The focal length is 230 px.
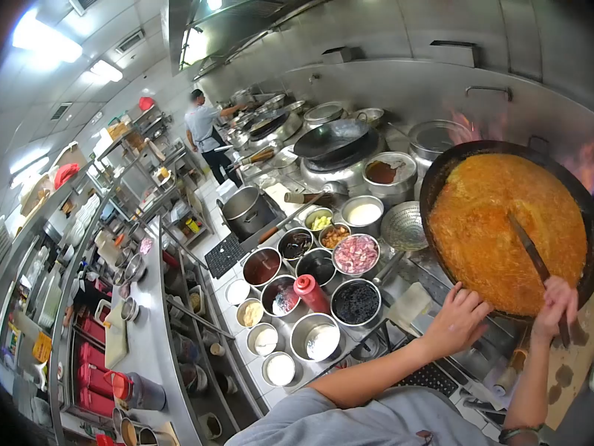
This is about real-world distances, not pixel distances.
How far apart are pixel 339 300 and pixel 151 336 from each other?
108.5cm

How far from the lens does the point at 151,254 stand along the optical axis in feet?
5.283

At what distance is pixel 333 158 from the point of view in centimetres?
121.4

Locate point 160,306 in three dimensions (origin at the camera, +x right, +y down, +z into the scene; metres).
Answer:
(-0.831, 0.494, 1.129)

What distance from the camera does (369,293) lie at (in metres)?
0.675

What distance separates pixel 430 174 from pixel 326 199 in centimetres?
63.5

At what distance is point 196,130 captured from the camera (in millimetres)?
2984

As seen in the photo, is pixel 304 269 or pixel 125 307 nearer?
pixel 304 269

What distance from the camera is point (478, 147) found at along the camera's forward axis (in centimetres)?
64.4

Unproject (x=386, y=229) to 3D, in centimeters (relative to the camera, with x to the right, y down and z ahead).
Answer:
(35.9, 2.7, 87.2)

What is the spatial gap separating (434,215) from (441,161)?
24.0cm

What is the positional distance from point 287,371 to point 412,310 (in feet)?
1.456

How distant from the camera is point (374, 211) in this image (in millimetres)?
908

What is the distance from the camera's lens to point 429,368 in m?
1.053

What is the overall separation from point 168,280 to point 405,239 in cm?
183.1

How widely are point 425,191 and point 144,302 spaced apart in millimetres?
1658

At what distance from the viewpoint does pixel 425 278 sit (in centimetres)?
71.2

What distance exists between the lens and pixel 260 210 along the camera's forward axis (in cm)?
205.4

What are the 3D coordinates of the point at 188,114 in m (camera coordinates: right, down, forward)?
(-1.650, -1.612, 2.876)
